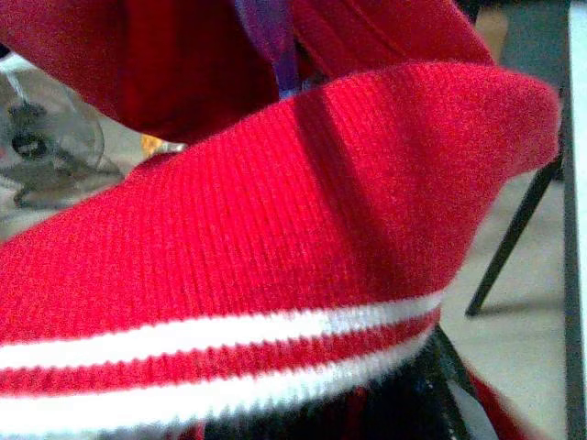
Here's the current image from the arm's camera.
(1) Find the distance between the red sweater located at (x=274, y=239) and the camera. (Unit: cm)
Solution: 5.3 centimetres.
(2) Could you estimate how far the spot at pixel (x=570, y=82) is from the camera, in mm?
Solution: 384 millimetres.
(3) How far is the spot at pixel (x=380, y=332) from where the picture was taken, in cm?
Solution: 5.6 centimetres.
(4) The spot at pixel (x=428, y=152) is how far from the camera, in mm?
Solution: 57 millimetres.
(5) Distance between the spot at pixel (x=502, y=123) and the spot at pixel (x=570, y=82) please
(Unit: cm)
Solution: 42.6 centimetres.
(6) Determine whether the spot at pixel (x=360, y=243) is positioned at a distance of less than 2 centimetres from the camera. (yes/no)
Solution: No.
